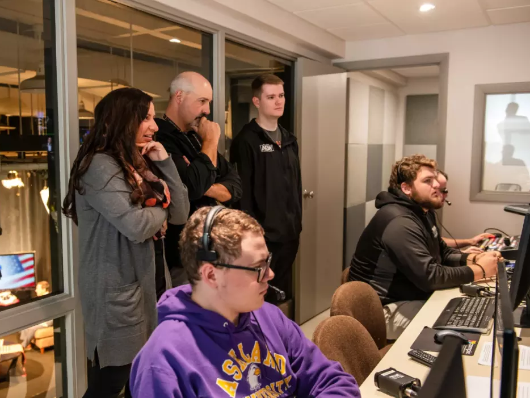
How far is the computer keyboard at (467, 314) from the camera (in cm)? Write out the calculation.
Endpoints: (434, 322), (490, 327)
Actual span ≈ 23.2 cm
Span in pixels = √((490 - 434)² + (327 - 322)²) = 56 px
Focal length ≈ 510 px
Depth = focal length × actual span / span in pixels = 510 × 23.2 / 56 = 211.3 cm
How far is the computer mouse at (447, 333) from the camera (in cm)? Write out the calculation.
Endpoints: (433, 338), (468, 339)
Actual span ≈ 12.2 cm
Span in pixels = √((468 - 433)² + (339 - 338)²) = 35 px
Depth = focal length × actual span / span in pixels = 510 × 12.2 / 35 = 177.8 cm
